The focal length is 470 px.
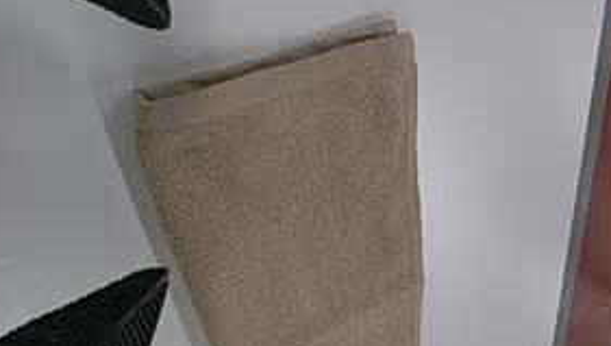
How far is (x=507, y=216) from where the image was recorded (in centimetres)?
42.0

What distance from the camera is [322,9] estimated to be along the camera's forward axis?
0.26 meters

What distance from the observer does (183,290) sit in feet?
0.94

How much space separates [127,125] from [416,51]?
6.96 inches

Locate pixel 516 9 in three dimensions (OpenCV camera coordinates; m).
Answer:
(0.155, -0.120, 0.325)

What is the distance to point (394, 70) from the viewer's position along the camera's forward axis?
290mm

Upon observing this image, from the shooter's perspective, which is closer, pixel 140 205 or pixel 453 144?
pixel 140 205

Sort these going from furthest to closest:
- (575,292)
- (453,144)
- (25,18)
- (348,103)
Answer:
(575,292) → (453,144) → (348,103) → (25,18)

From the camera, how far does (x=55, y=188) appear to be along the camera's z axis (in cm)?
22.8

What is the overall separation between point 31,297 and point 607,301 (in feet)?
11.17

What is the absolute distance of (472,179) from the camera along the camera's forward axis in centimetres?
37.3

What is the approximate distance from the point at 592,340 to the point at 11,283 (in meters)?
3.54

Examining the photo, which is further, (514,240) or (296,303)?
(514,240)

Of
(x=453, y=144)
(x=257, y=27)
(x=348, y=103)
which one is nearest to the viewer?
(x=257, y=27)

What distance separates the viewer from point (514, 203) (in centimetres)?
41.7

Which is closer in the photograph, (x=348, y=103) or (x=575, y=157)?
(x=348, y=103)

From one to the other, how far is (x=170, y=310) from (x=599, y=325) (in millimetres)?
3421

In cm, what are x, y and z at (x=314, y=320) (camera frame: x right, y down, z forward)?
(0.7, 10.5, 34.0)

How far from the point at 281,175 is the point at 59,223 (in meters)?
0.11

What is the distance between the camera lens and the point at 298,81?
261 mm

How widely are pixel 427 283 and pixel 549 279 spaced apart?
0.669 feet

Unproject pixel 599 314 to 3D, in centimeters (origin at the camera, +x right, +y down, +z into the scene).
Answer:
(187.5, 90.9, 285.3)

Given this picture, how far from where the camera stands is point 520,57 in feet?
1.14
